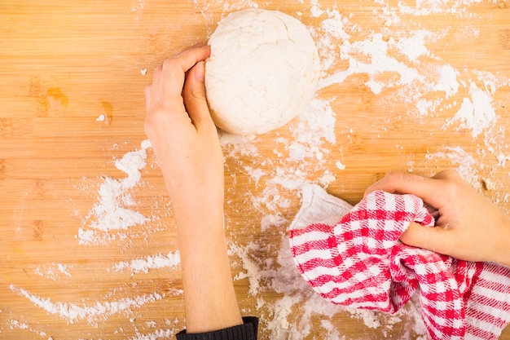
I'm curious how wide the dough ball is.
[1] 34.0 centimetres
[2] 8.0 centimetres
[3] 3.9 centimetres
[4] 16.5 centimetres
[4]
